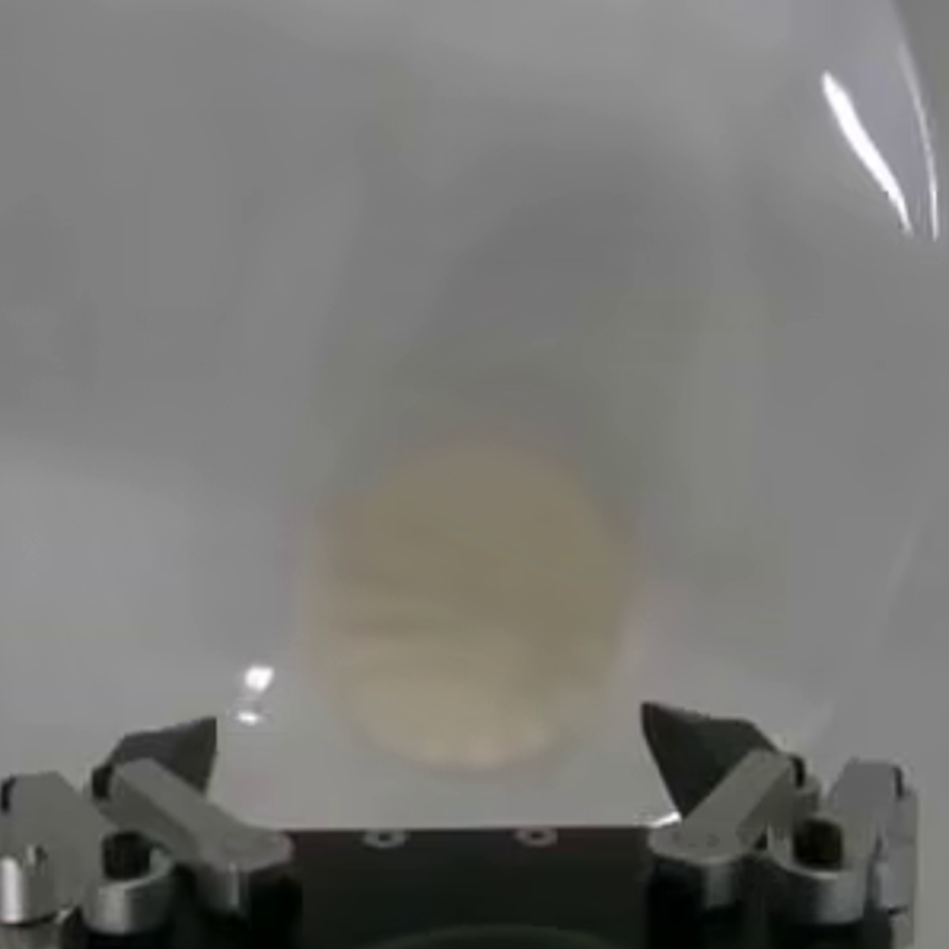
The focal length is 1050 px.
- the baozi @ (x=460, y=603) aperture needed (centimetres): 8.2
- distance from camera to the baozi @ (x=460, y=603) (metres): 0.270
